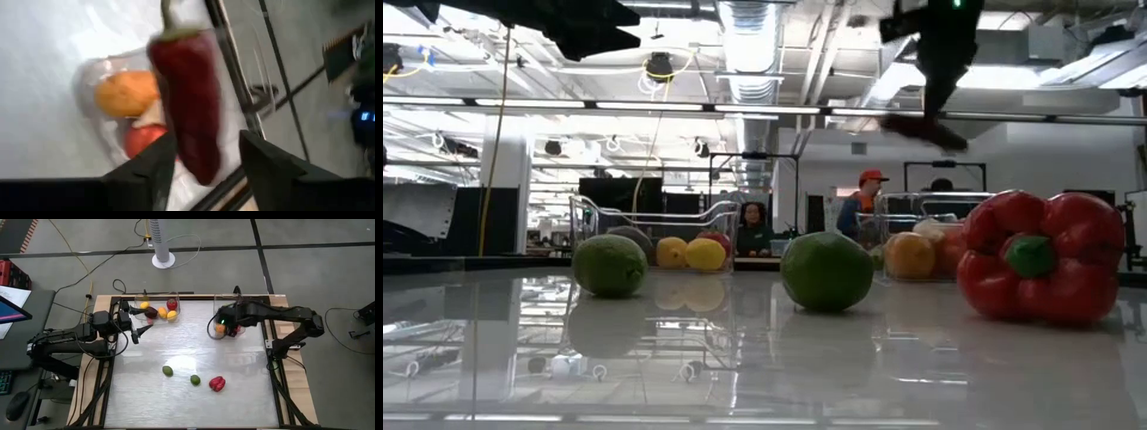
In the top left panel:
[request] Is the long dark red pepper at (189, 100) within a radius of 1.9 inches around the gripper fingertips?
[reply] Yes.
